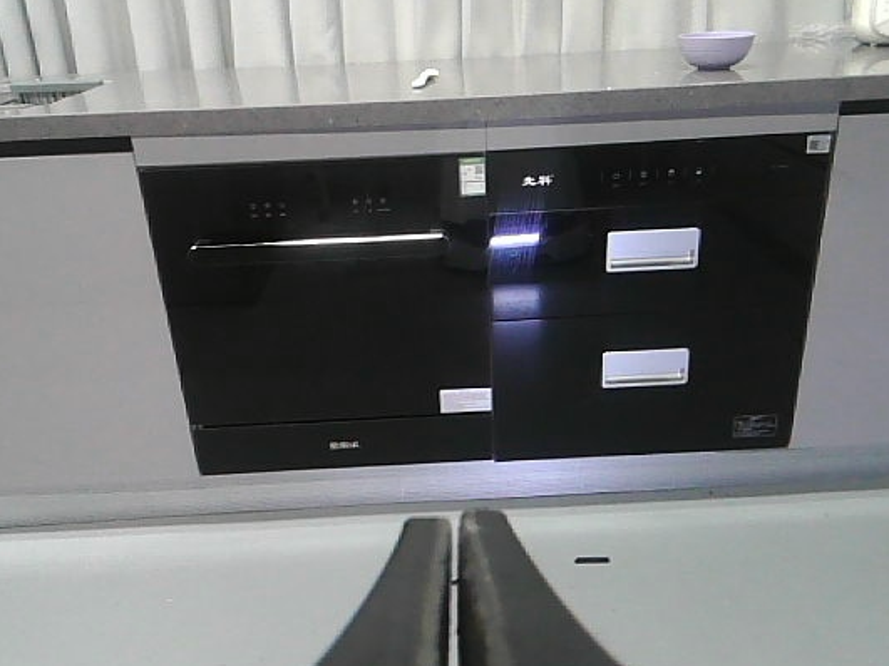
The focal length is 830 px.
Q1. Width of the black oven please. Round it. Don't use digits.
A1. Fifty-seven centimetres

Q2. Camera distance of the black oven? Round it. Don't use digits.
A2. One hundred fifty centimetres

